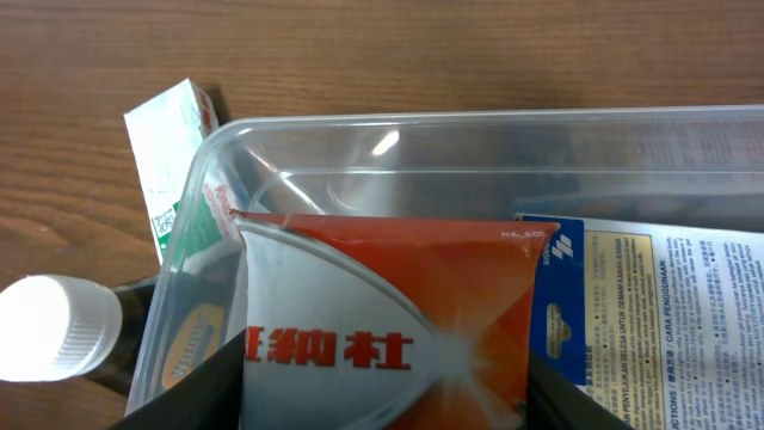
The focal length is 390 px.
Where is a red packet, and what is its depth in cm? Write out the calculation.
Position in the image: (388, 311)
Edge pixels: (248, 320), (529, 322)
Size in pixels = √((529 - 248)² + (322 - 320)²) = 281 px
True size ≈ 5.3 cm
Distance = focal length × true size / size in pixels = 390 × 5.3 / 281 = 7.4 cm
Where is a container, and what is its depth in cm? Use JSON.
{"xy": [659, 166], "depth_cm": 14.5}
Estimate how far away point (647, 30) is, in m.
0.24
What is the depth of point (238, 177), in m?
0.14
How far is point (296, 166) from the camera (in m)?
0.15
